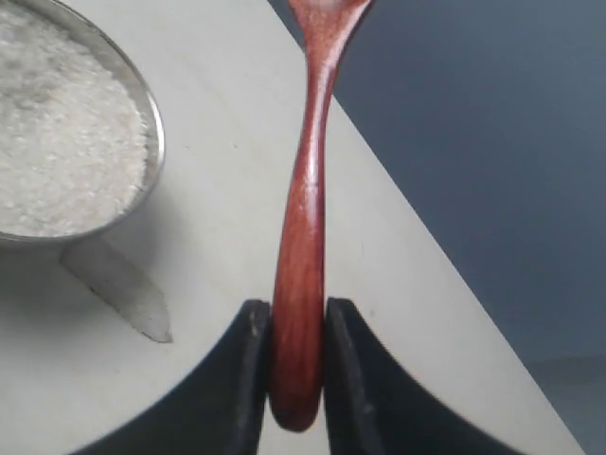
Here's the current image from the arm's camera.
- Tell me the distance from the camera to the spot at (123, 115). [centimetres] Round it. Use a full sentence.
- The camera sees the spot at (123, 115) at a depth of 27 centimeters.
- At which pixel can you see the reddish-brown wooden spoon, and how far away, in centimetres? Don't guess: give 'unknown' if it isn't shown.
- (304, 208), 12 centimeters
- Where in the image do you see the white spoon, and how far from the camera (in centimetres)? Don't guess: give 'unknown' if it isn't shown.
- unknown
